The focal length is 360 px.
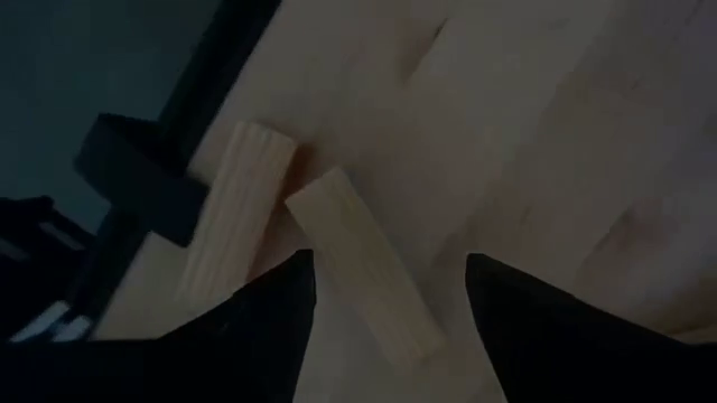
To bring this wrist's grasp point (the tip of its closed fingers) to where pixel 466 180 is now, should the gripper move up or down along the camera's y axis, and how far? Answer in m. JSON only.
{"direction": "up", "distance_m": 0.027}

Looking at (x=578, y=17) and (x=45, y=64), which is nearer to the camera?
(x=578, y=17)

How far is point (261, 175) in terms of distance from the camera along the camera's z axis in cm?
13.7

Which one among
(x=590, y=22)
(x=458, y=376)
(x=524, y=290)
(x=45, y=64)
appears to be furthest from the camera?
(x=45, y=64)

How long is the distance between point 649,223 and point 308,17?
0.154 metres

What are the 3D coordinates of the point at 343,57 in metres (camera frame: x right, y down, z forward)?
(-0.007, -0.057, 0.144)

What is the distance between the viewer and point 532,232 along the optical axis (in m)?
0.144

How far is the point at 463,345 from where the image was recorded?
6.01 inches

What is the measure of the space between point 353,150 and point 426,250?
1.99 inches

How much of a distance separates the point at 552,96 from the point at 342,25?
0.085 m

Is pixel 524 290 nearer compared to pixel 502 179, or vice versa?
pixel 524 290

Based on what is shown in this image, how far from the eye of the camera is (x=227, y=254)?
0.140 m

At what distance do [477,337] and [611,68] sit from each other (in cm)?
11.5

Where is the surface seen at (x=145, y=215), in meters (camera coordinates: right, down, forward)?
(-0.089, 0.006, 0.148)

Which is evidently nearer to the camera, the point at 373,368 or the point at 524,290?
the point at 524,290

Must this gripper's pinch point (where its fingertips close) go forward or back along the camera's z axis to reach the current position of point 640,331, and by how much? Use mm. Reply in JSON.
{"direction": "back", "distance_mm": 48}

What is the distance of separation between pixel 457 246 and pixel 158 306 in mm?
143

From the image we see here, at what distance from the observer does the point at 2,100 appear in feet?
2.011

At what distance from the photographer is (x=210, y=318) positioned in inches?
2.56

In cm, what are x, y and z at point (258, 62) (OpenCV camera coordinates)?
(-4.2, -5.8, 14.9)

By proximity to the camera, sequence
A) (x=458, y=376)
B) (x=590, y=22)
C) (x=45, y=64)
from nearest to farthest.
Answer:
(x=590, y=22) < (x=458, y=376) < (x=45, y=64)

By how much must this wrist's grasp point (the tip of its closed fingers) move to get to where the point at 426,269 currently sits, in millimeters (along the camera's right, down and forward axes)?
(16, 9, 42)

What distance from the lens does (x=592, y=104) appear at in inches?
5.27

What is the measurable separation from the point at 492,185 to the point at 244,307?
108 millimetres

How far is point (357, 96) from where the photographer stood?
0.477 ft

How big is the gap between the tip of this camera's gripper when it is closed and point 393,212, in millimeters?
43

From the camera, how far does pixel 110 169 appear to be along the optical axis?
14.7 centimetres
